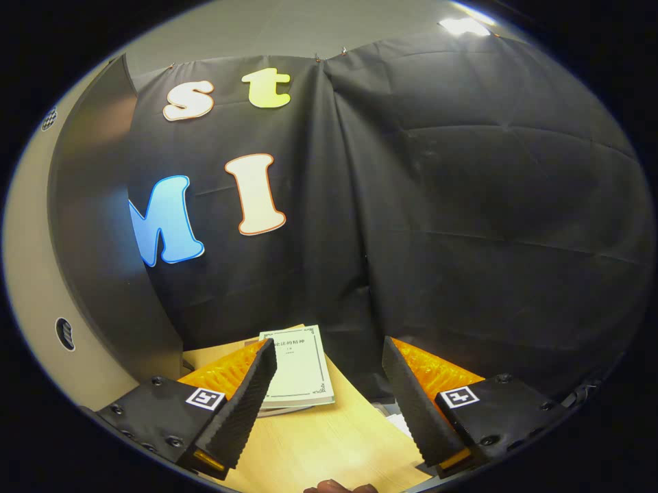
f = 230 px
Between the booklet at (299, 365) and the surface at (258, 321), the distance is 14.9 in.
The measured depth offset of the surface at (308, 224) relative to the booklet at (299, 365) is 15.4 in.
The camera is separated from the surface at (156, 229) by 20.2 in.
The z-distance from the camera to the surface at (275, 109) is 26.8 in.
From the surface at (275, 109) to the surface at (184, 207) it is 21.3 in.
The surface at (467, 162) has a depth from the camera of 18.6 in.
